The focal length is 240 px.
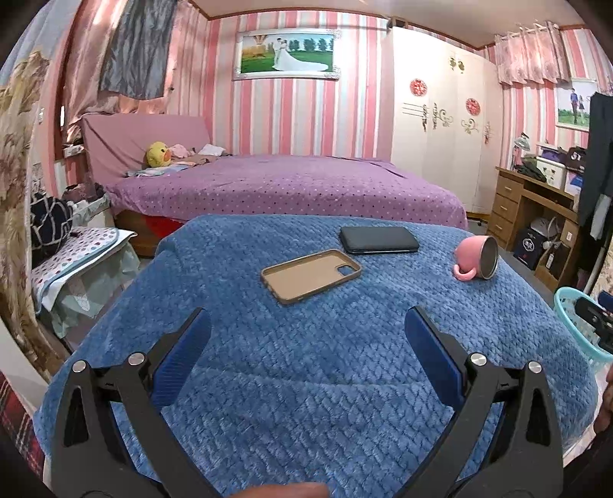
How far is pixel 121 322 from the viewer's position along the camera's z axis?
8.15 inches

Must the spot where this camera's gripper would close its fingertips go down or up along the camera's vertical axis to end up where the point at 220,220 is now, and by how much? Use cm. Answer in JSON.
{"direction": "up", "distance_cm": 8.8}

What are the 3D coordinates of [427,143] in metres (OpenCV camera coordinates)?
(1.274, -1.060, 2.111)

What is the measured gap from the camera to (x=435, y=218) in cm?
104.0

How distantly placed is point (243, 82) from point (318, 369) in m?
3.150

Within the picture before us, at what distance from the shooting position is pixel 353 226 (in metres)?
0.495

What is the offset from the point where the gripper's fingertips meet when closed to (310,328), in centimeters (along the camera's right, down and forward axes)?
(0.4, 5.9, 12.1)

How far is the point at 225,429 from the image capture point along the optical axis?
5.33 inches

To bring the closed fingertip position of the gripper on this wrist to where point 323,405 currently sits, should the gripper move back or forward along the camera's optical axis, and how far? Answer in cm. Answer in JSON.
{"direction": "forward", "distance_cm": 3.3}

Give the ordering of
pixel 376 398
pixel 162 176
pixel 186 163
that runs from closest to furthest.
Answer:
pixel 376 398 → pixel 162 176 → pixel 186 163

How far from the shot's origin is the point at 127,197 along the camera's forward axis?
1.017 metres

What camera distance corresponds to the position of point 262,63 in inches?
89.02

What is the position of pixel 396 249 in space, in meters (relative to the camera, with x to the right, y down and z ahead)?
(0.165, 0.011, 0.418)

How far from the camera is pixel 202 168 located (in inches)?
59.50

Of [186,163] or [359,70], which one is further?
[359,70]

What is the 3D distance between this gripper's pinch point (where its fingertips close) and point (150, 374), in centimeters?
9.0

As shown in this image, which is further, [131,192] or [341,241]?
[131,192]

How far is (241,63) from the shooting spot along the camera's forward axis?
2245 millimetres

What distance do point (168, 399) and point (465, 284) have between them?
0.410 meters

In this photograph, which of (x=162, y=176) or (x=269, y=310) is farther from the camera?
(x=162, y=176)

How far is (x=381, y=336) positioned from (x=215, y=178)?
1.173 meters

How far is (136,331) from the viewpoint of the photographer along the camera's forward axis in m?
0.205

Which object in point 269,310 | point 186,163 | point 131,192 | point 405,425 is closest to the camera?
point 405,425

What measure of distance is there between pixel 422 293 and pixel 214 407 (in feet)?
0.993

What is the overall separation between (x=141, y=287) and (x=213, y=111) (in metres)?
3.017

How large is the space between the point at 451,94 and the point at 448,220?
1.934m

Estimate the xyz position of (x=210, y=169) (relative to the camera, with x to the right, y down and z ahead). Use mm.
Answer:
(-666, -511, 1478)
